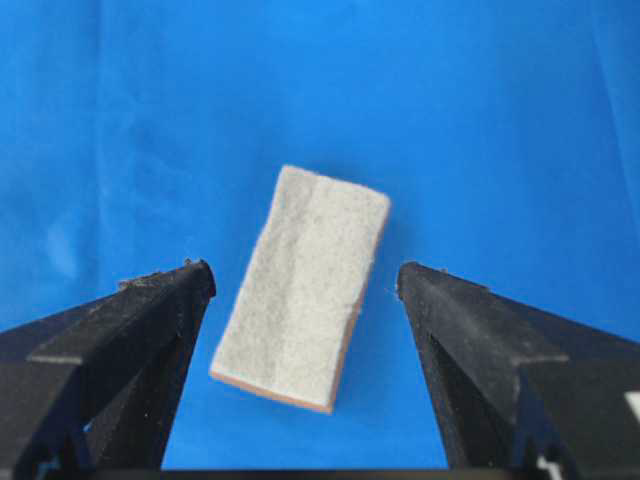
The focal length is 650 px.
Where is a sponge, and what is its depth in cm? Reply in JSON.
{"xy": [283, 345], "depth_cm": 29.4}
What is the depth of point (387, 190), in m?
0.344
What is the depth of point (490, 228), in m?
0.340
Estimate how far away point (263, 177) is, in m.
0.344
